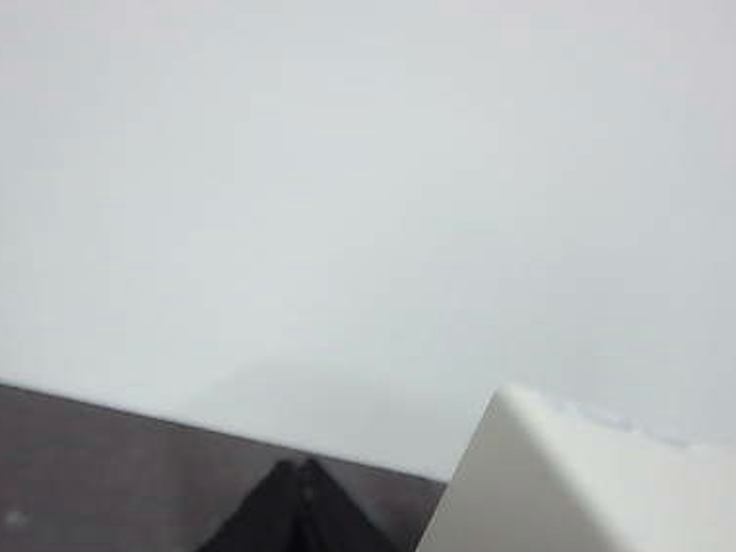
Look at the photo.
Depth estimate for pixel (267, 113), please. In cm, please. It's 73.2 cm away.
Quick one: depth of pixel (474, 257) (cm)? Somewhere near 84.1 cm.
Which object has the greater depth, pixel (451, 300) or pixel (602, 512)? My answer is pixel (451, 300).
